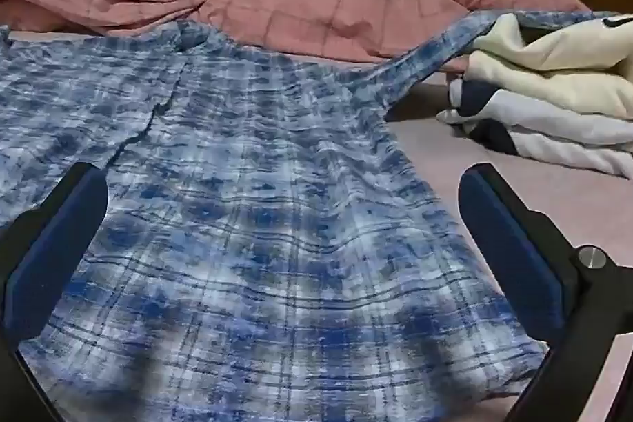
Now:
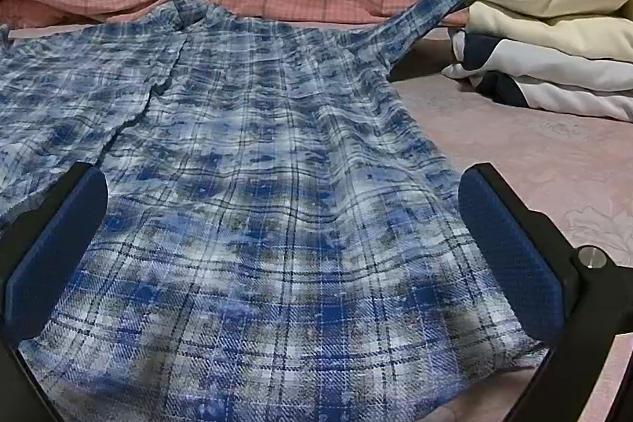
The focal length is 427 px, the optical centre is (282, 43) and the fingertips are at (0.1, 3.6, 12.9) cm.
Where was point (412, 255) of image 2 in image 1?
[410, 287]
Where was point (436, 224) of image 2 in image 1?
[433, 260]
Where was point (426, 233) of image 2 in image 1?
[424, 267]
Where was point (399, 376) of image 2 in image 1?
[398, 397]
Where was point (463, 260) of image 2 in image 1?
[459, 294]
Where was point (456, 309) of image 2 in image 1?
[452, 338]
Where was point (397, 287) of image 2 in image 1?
[396, 316]
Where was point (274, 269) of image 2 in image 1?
[278, 293]
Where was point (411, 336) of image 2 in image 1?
[410, 361]
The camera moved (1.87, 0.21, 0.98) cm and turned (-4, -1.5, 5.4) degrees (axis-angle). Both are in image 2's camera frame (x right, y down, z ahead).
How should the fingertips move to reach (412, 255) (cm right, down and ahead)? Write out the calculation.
Match in image 1: (410, 287)
Lens distortion: too large to triangulate
Depth by eye ≈ 17.9 cm
Right of the camera ≈ 6.2 cm
Down from the camera ≈ 10.1 cm
Offset = (right, down, depth) − fingertips = (6.2, 10.1, 17.9) − (0.1, 3.6, 12.9) = (6.1, 6.5, 5.0) cm
Between the fingers? no
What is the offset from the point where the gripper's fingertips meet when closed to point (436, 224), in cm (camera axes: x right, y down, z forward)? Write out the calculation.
Match in image 1: (433, 260)
Lens distortion: too large to triangulate
Depth by eye ≈ 19.3 cm
Right of the camera ≈ 7.8 cm
Down from the camera ≈ 9.2 cm
Offset = (right, down, depth) − fingertips = (7.8, 9.2, 19.3) − (0.1, 3.6, 12.9) = (7.7, 5.6, 6.4) cm
Between the fingers? no
